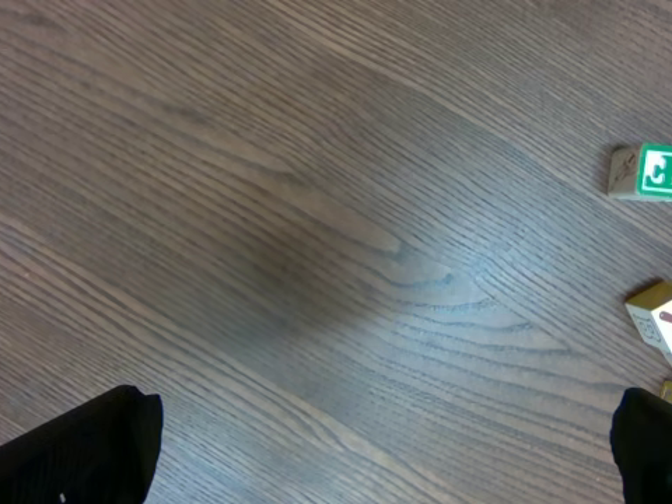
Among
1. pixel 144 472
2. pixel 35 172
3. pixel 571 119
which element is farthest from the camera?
pixel 35 172

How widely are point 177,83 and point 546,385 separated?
31.2 centimetres

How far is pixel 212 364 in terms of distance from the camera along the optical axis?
0.305 m

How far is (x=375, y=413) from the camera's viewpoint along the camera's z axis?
0.987 ft

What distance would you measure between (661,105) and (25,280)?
1.410ft

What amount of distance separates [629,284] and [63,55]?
39.5 cm

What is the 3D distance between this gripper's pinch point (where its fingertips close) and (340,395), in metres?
0.216

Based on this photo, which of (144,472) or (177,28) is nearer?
(144,472)

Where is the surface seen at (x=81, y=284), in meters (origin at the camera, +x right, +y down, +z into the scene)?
(-0.164, 0.021, 0.307)

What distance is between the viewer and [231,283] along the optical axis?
0.988 ft

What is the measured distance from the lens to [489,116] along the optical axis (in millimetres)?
286

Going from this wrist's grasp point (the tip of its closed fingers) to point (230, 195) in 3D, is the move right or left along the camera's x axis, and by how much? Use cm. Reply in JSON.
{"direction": "left", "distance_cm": 7.4}

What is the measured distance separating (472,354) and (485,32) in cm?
20.9

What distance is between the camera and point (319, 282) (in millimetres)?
298

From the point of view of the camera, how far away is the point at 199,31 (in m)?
0.294

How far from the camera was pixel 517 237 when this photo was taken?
289mm

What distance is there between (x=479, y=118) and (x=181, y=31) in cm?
19.8

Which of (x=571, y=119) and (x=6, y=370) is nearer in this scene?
(x=571, y=119)

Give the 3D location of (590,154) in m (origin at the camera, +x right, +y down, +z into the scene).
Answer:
(0.166, -0.064, 0.284)

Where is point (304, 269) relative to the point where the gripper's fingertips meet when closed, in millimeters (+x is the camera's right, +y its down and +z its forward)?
(-26, -23, 203)

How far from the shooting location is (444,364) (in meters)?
0.297

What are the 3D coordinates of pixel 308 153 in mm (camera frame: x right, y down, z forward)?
(-17, -63, 294)

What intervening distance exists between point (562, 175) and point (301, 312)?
19.2 centimetres

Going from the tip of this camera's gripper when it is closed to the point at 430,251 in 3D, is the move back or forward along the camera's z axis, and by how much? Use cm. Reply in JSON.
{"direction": "forward", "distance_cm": 19.8}

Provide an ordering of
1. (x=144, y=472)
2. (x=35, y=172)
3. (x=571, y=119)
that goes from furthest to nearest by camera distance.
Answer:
1. (x=35, y=172)
2. (x=571, y=119)
3. (x=144, y=472)

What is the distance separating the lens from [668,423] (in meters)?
0.071
